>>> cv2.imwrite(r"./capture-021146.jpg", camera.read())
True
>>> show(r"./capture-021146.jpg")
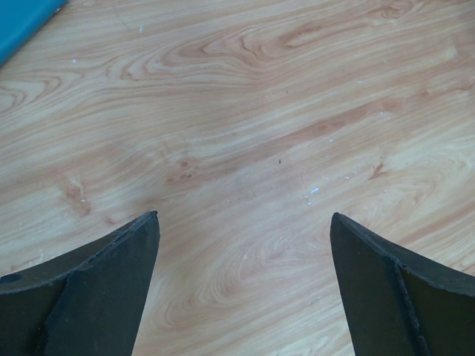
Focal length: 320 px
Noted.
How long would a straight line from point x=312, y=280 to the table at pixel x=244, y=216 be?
88 mm
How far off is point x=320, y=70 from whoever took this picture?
325 mm
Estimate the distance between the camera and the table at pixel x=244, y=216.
290 mm
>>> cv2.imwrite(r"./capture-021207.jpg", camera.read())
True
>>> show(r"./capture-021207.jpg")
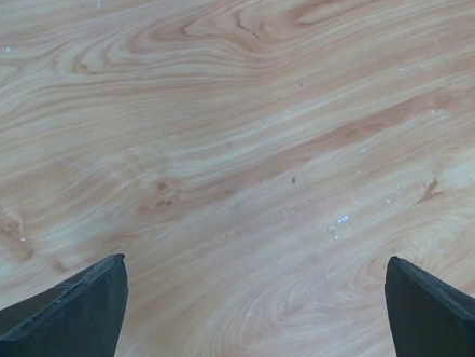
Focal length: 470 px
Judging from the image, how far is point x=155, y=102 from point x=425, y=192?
204 mm
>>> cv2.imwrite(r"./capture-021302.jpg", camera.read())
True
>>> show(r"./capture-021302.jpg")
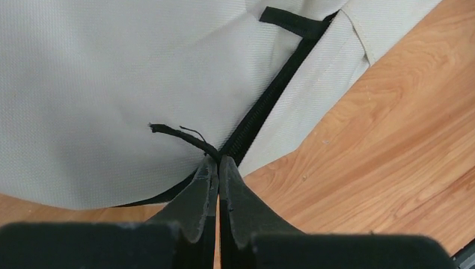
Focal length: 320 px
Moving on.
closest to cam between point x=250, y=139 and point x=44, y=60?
point x=44, y=60
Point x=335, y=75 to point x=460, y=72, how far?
138 mm
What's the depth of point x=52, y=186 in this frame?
153 mm
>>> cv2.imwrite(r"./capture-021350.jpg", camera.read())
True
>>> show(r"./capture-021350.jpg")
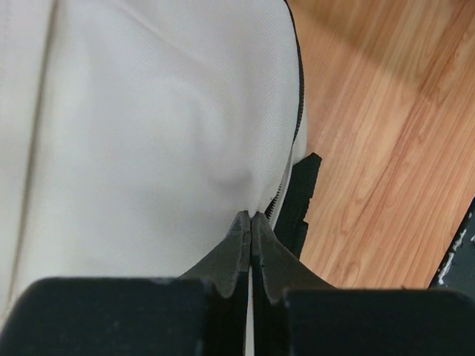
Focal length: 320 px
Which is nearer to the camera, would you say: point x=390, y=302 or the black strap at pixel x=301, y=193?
point x=390, y=302
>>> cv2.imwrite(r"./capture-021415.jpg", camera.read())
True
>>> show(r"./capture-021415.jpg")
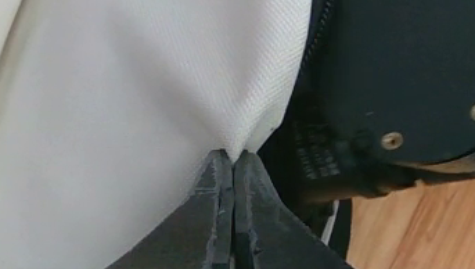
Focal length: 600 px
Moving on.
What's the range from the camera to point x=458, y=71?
137 mm
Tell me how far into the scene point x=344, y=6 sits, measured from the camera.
156 mm
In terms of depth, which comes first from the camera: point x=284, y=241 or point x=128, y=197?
point x=284, y=241
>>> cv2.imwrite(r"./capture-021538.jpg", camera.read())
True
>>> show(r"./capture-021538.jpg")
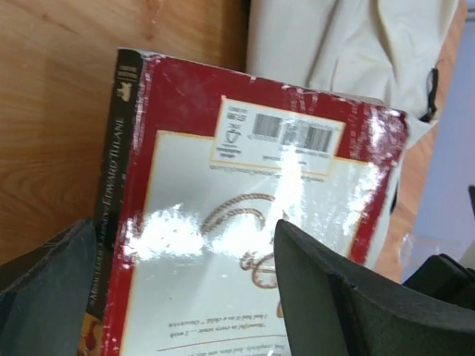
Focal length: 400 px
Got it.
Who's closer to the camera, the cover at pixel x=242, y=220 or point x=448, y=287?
the cover at pixel x=242, y=220
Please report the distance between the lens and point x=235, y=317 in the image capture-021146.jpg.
278 mm
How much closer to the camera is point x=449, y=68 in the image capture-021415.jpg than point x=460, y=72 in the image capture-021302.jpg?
120 mm
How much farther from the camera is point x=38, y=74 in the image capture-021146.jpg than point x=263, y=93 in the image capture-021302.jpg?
91 mm
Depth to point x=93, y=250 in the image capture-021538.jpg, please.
136 mm
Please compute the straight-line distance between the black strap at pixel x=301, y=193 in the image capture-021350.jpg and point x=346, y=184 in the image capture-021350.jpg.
34 mm
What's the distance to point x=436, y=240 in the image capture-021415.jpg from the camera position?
381 mm
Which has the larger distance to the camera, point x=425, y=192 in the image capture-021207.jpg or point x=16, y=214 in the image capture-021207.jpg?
point x=425, y=192 in the image capture-021207.jpg
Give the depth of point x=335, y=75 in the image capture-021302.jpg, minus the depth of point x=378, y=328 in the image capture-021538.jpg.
117 mm
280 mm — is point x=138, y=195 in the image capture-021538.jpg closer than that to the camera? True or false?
true
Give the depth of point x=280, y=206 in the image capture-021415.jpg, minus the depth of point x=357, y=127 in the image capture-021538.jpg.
-79 mm
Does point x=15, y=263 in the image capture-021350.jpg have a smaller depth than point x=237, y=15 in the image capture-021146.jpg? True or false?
true
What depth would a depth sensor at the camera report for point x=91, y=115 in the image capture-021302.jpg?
152 mm
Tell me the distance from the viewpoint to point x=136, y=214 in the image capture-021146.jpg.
272 mm
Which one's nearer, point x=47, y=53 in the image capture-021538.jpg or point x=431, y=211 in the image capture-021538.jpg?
point x=47, y=53 in the image capture-021538.jpg
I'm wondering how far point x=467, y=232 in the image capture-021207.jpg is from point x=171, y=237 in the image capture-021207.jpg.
218 mm
